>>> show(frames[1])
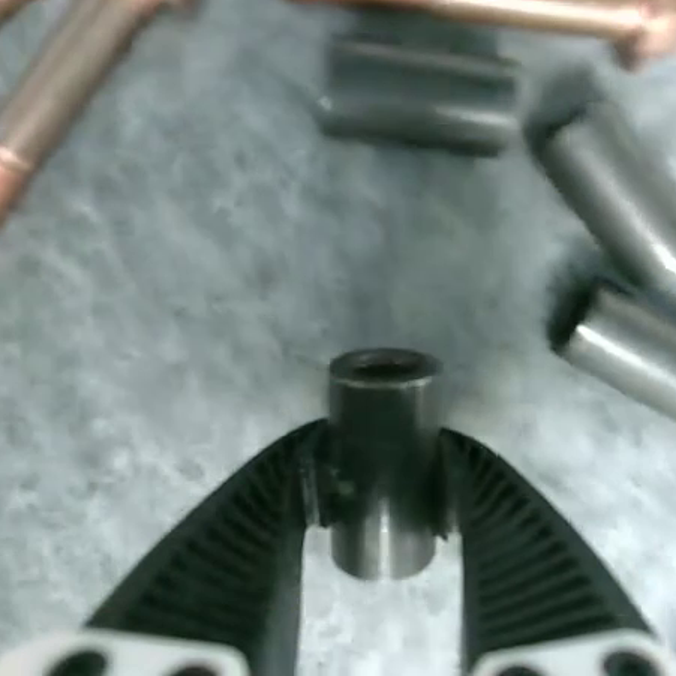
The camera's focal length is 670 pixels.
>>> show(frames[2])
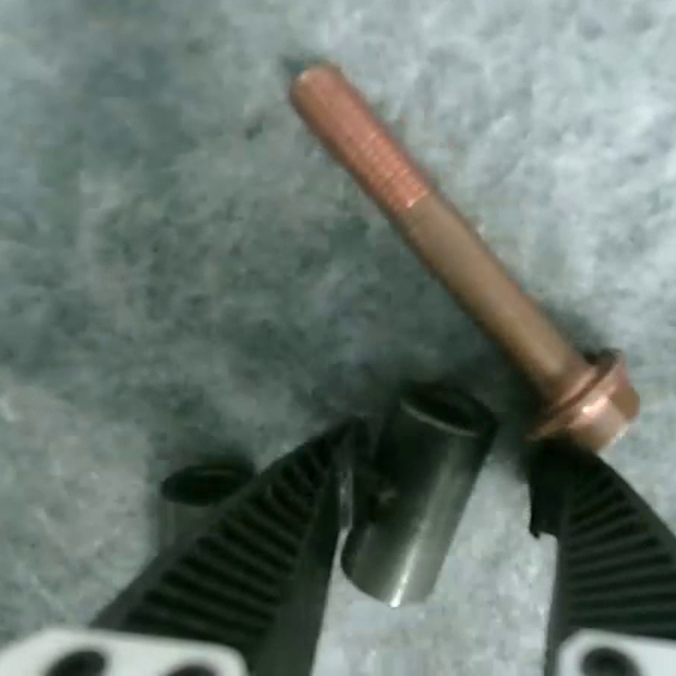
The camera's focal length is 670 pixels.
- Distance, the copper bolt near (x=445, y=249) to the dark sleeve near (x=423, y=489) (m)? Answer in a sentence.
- My estimate is 0.042m.
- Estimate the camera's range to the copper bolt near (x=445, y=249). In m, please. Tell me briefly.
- Roughly 0.120m from the viewpoint.
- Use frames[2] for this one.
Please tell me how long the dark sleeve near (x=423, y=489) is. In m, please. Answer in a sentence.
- It comes to about 0.039m.
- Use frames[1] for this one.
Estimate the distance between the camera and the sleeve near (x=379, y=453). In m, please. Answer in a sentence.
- That's 0.105m.
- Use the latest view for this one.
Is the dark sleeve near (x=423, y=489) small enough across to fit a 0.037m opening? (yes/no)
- yes
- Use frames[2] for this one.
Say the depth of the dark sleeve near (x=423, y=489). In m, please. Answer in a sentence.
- The camera is 0.114m from the dark sleeve near (x=423, y=489).
